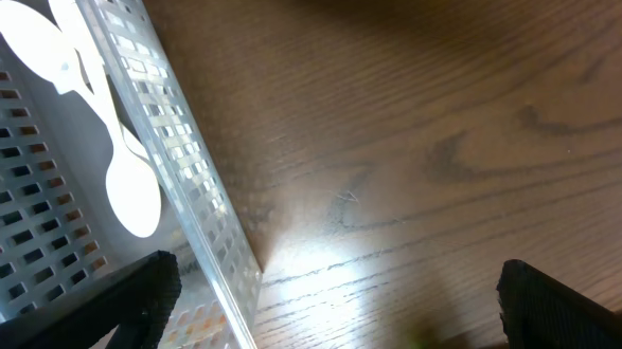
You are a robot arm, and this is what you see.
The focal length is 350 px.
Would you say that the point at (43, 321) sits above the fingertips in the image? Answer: no
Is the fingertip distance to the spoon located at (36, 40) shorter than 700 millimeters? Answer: yes
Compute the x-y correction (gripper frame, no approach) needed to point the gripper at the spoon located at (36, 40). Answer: left: 206 millimeters; up: 47 millimeters
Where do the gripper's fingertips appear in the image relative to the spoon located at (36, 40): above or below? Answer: below
